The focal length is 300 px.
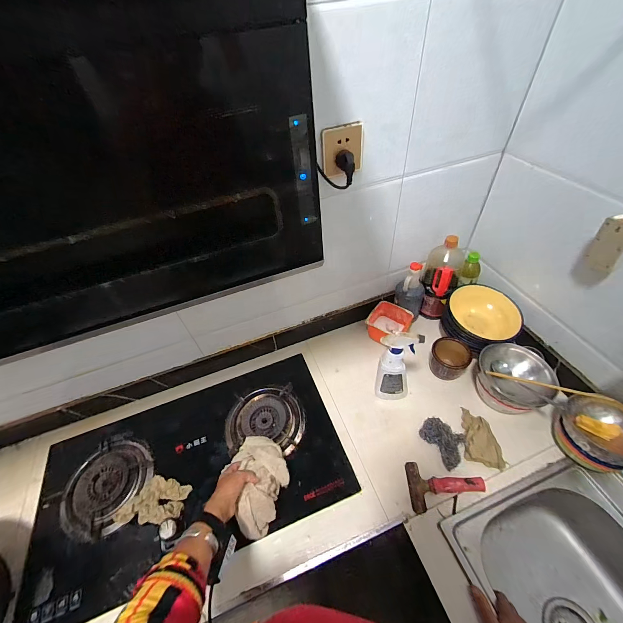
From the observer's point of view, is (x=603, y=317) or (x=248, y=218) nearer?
(x=248, y=218)

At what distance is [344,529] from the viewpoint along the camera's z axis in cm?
63.9

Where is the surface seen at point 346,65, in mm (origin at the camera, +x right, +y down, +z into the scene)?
(61, -422, 508)

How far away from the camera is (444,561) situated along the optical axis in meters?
0.584

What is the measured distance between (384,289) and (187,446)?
0.711m

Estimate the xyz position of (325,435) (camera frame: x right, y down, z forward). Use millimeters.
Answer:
(35, 319, 759)

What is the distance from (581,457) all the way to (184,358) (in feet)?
3.273

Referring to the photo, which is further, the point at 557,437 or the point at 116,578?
the point at 557,437

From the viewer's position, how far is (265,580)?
0.597 meters

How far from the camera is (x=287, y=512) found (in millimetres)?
660

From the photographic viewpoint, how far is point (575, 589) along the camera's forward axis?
66.1cm

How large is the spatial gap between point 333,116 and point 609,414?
34.17 inches

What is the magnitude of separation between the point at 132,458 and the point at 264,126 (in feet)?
2.708

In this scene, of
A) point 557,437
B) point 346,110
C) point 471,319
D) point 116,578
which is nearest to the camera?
point 346,110

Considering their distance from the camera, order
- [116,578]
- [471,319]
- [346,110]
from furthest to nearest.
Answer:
[471,319] → [116,578] → [346,110]

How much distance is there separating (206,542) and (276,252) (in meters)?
0.509

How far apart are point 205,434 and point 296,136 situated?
744 millimetres

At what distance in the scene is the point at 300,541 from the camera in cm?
63.0

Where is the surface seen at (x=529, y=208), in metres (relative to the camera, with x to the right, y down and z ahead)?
(0.550, -0.261, 0.745)

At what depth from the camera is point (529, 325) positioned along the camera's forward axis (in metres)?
0.833

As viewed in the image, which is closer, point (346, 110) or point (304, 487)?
point (346, 110)

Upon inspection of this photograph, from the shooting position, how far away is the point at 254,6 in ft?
1.226

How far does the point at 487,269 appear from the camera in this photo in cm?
89.8
